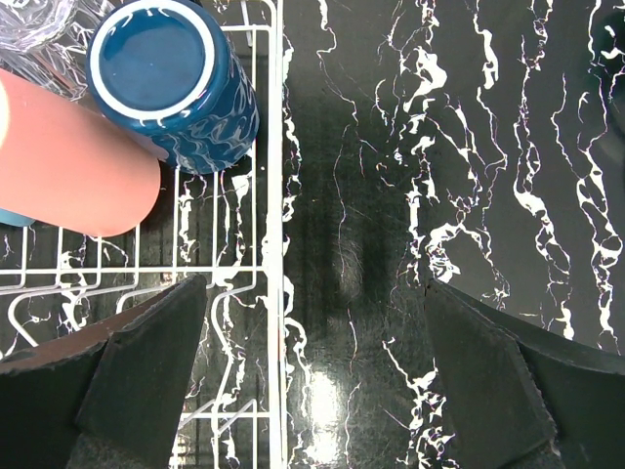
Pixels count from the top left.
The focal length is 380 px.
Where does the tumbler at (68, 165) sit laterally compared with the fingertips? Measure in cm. Left: 13.0 centimetres.
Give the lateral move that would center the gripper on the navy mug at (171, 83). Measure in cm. Left: 7.8 centimetres.
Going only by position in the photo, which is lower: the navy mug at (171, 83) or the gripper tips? The gripper tips.
